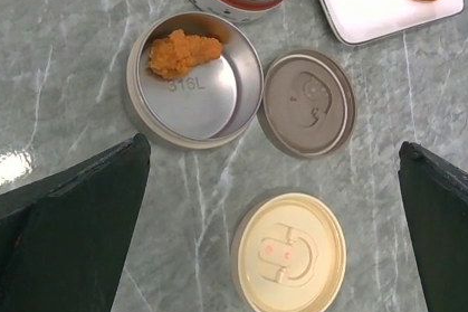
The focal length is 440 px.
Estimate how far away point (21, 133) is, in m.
0.329
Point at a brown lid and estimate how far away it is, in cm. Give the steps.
Position in the image: (309, 103)
Opposite edges: (308, 50), (308, 157)
Size in pixels = 157 − 50 = 107 px
Actual size ≈ 11.5 cm
Distance = focal length × actual size / size in pixels = 440 × 11.5 / 107 = 47.3 cm
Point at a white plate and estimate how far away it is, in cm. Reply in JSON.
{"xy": [366, 5], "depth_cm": 53.7}
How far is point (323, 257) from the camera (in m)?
0.429
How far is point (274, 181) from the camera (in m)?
0.431
